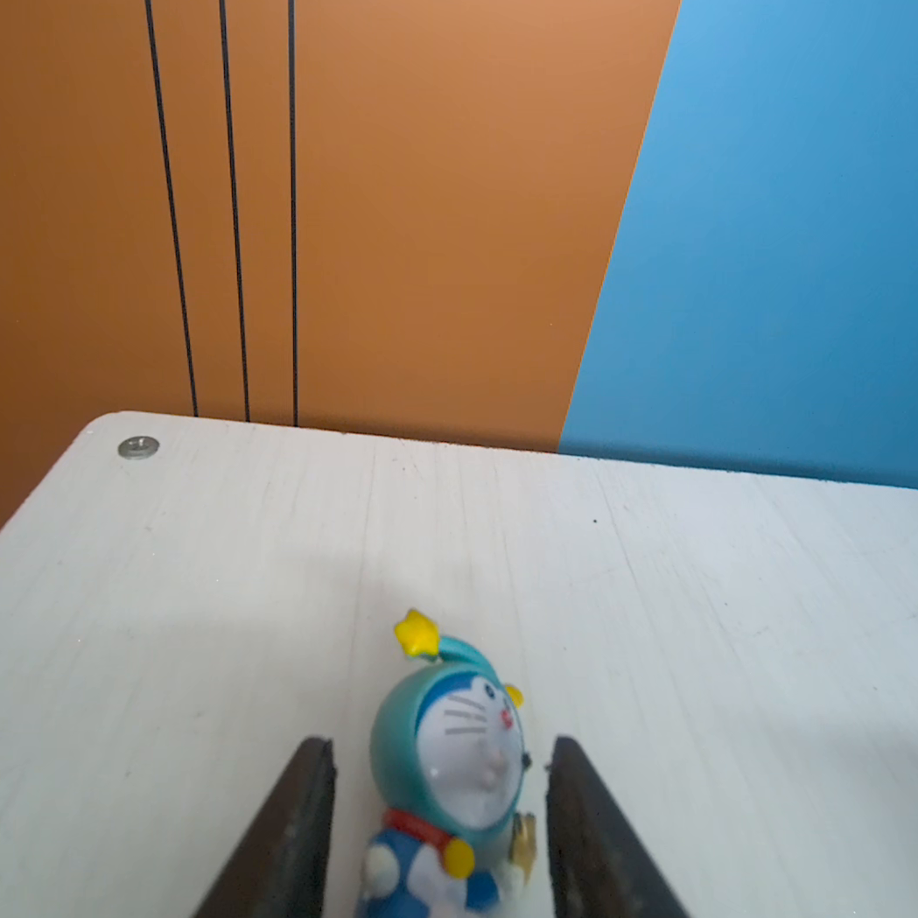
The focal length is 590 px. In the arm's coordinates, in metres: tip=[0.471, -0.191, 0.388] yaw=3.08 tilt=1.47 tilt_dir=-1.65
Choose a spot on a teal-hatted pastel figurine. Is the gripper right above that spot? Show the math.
Teal-hatted pastel figurine: pixel (452, 851)
Going straight down, the gripper lands at: (443, 768)
Offset right in the image ≈ 0.002 m
Offset up in the image ≈ -0.009 m
Image right, in the arm's axes = (cos(yaw), sin(yaw)) = (cos(3.08), sin(3.08)) = (-0.998, 0.062)
Image up, in the arm's axes = (-sin(yaw), cos(yaw)) = (-0.062, -0.998)
Move = offset right · image right + offset up · image up = 0.002 · (-0.998, 0.062) + (-0.009) · (-0.062, -0.998) = (-0.001, 0.009) m
New position = tip + move = (0.471, -0.191) + (-0.001, 0.009) = (0.470, -0.182) m
Distance to move = √((-0.001)² + 0.009²) = 0.009 m
Lined up (within 0.02 m)? 0.009 < 0.02, so yes
